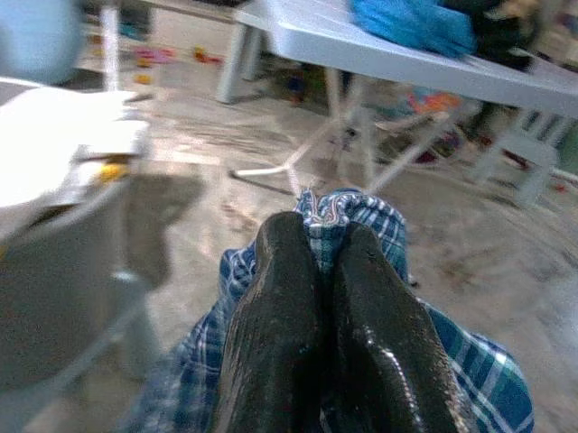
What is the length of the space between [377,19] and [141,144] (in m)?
0.444

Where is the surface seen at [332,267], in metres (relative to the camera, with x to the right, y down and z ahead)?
(0.009, 0.011, 0.075)

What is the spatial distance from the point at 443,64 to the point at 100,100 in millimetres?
509

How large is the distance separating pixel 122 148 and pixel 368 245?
384 millimetres

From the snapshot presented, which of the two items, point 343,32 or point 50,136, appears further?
point 343,32

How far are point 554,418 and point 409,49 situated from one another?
1091 mm

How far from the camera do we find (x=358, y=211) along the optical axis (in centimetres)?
10.1

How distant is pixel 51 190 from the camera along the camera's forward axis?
1.078ft

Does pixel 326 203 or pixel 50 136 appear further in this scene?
pixel 50 136

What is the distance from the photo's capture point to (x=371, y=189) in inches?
38.96

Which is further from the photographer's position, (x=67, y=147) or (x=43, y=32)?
(x=43, y=32)

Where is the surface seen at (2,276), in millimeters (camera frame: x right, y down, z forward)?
(-258, 56, 325)

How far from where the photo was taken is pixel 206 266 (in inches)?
43.54

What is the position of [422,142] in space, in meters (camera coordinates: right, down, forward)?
(0.333, -0.181, 0.929)

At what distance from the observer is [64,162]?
1.154 ft

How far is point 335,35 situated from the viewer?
540 millimetres

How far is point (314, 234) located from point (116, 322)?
0.630 m

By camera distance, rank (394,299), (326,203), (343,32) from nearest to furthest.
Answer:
(394,299) → (326,203) → (343,32)

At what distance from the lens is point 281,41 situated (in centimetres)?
54.4

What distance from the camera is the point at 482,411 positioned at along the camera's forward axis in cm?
10.0

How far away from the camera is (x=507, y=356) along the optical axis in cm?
10.8

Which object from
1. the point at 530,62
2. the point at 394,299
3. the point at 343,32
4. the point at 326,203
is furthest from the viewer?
the point at 530,62

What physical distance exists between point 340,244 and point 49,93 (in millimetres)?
473
